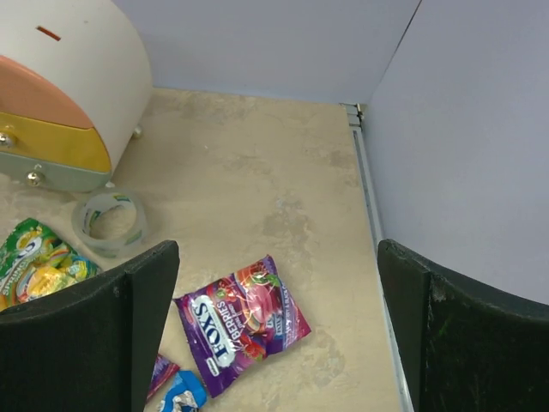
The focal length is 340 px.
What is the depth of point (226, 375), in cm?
42.2
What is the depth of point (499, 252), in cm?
36.4
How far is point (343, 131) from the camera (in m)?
0.69
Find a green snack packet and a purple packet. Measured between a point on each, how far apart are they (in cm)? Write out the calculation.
Green snack packet: pixel (40, 265), depth ~ 42.2 cm
Purple packet: pixel (241, 319), depth ~ 43.3 cm
Difference in the image plane ~ 26.3 cm
Depth difference = 43.3 - 42.2 = 1.1 cm
Straight-line distance = sqrt(difference in the image plane**2 + depth difference**2) = sqrt(26.3**2 + 1.1**2) = 26.3 cm
